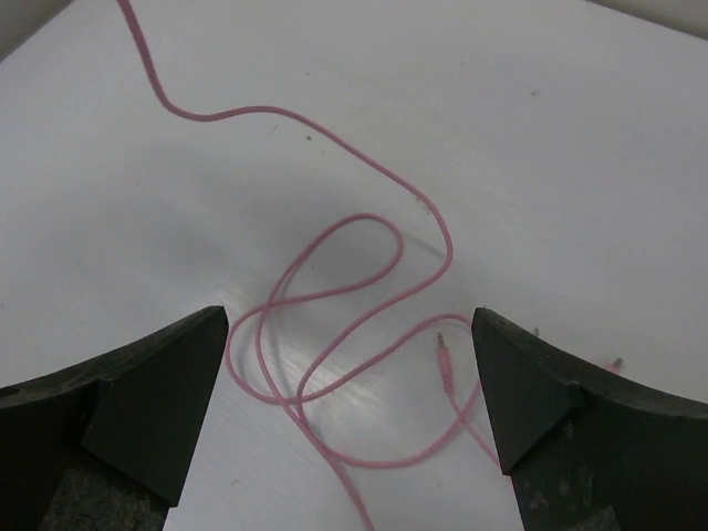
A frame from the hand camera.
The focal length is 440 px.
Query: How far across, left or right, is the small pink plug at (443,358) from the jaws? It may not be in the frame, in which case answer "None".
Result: 6.7 centimetres to the right
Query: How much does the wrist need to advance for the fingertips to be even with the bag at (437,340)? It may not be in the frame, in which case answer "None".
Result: None
